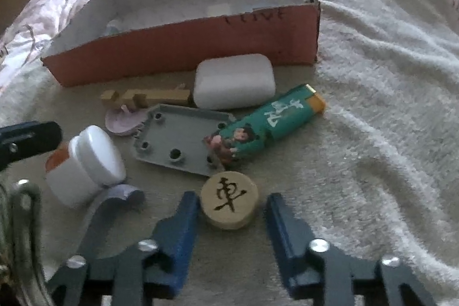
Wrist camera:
I want to know how far the green lighter is from the camera. Answer: 14.0 centimetres
Let's figure out how wide the white case is. Answer: 5.3 centimetres
How wide do my fingers need to spread to hold the green lighter? Answer: 2.1 centimetres
I want to know how far the white case is from the camera. Answer: 15.5 centimetres
